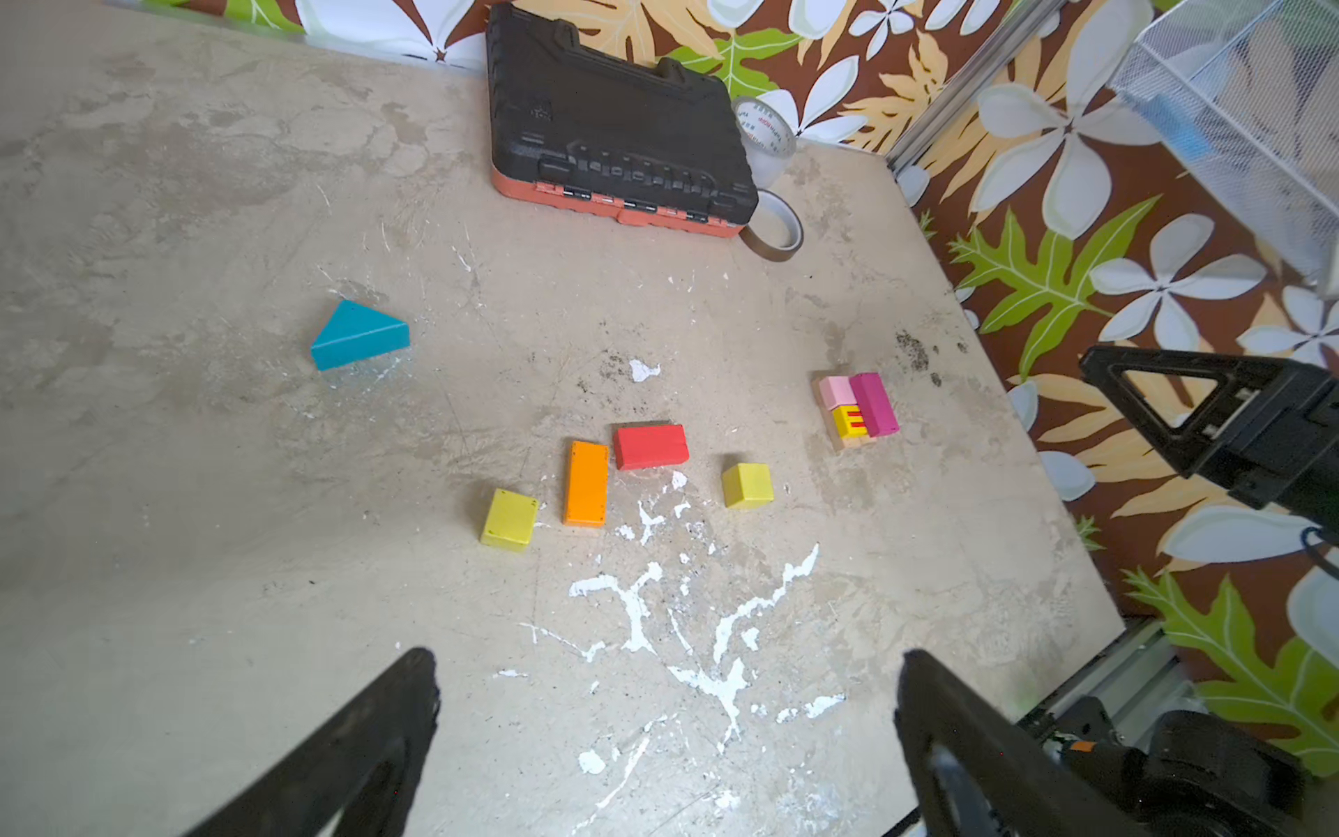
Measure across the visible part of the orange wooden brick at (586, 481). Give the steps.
Physical size ≈ 5.8 cm
Endpoints: (584, 526), (589, 443)
Size in the image = √((589 - 584)² + (526 - 443)²) = 83 px
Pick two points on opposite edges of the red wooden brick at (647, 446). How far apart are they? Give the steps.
Physical size ≈ 6.1 cm
Endpoints: (614, 449), (686, 444)
Size in the image = √((686 - 614)² + (449 - 444)²) = 72 px
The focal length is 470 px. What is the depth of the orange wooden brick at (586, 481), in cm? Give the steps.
Depth = focal length × physical size / size in the image = 470 × 5.8 / 83 = 32.8 cm
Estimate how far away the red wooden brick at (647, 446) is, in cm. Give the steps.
Depth = focal length × physical size / size in the image = 470 × 6.1 / 72 = 39.8 cm
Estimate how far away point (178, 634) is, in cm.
24.5
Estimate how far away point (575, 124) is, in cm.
42.6
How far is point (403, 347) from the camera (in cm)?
34.5
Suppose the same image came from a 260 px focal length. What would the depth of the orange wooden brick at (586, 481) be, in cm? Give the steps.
Depth = focal length × physical size / size in the image = 260 × 5.8 / 83 = 18.2 cm
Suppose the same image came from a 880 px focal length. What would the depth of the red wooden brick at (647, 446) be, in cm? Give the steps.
Depth = focal length × physical size / size in the image = 880 × 6.1 / 72 = 74.6 cm
